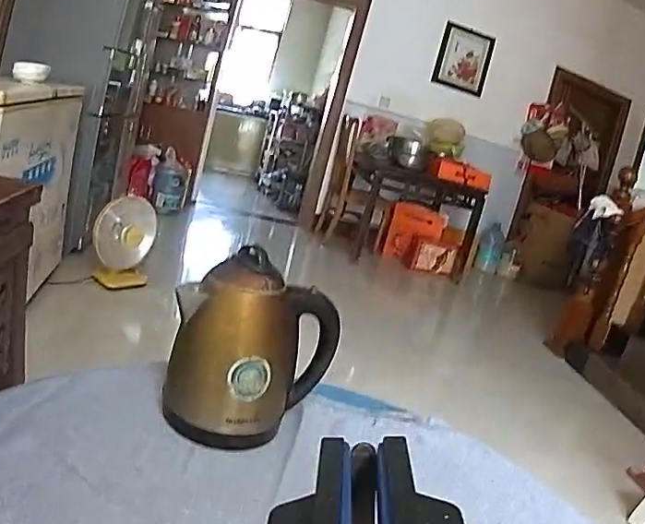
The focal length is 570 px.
- the bronze kettle at (246,368) depth from viewpoint: 63 cm
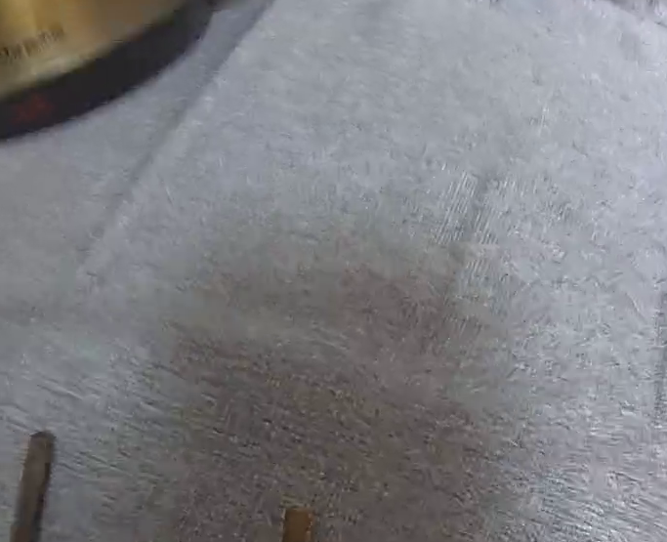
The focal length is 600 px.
- the spot at (470,503) depth from viewpoint: 14 cm
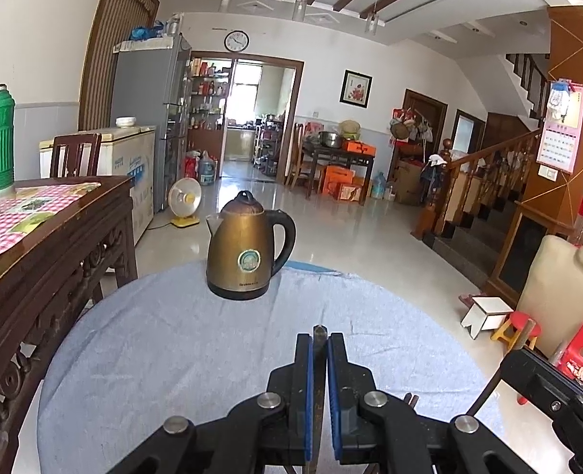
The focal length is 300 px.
- the blue-grey cloth at (161,345) depth from viewpoint: 49 cm
